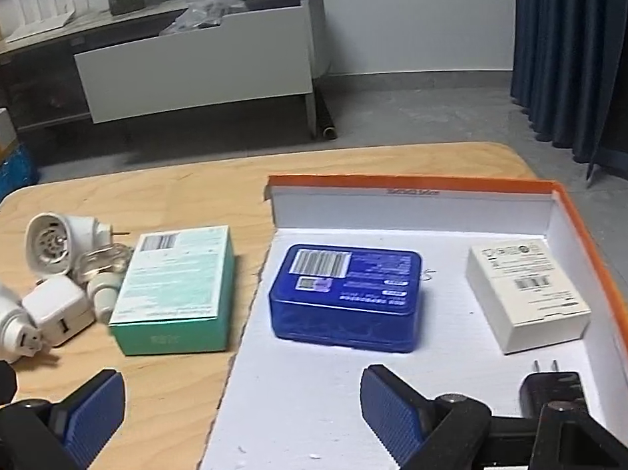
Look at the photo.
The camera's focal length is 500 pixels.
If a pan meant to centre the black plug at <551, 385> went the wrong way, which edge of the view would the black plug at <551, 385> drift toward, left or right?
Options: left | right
right
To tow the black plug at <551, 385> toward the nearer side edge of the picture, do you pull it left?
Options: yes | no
no
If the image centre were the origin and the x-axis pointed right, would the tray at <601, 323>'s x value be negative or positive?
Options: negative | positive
positive
